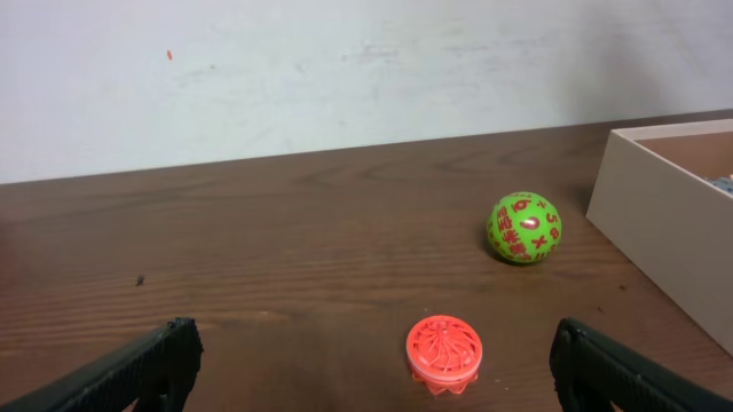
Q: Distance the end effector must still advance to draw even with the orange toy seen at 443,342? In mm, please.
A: Around 120 millimeters.
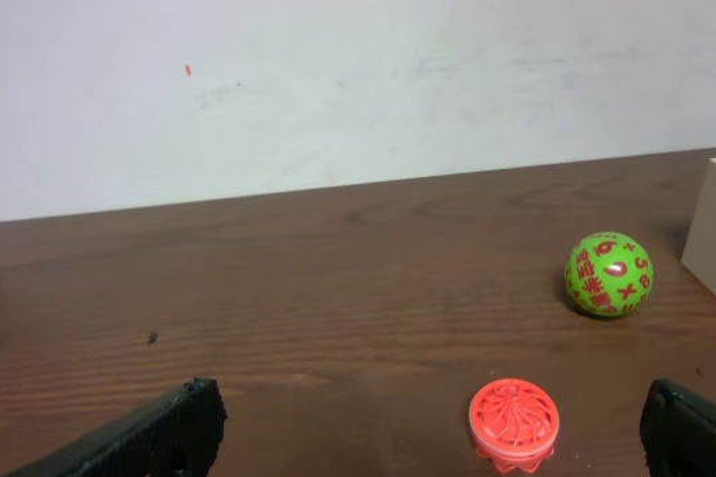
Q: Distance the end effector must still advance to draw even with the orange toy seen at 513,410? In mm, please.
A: Around 120 millimeters.
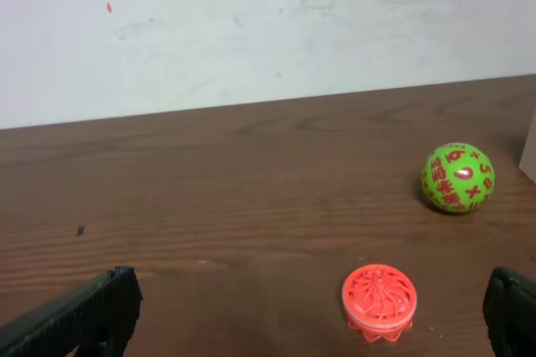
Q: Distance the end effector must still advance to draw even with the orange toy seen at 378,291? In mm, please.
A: Around 120 millimeters.
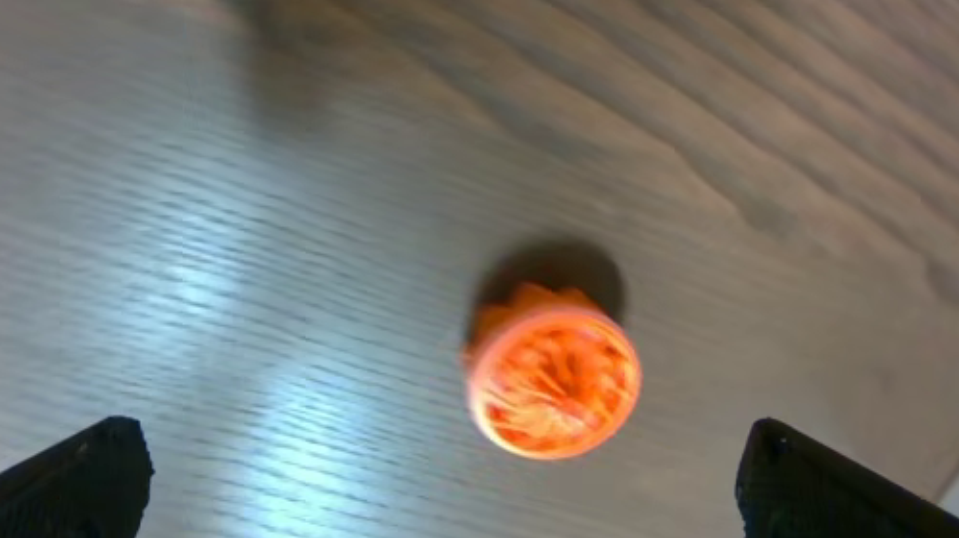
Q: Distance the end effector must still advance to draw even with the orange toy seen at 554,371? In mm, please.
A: Around 79 millimeters.
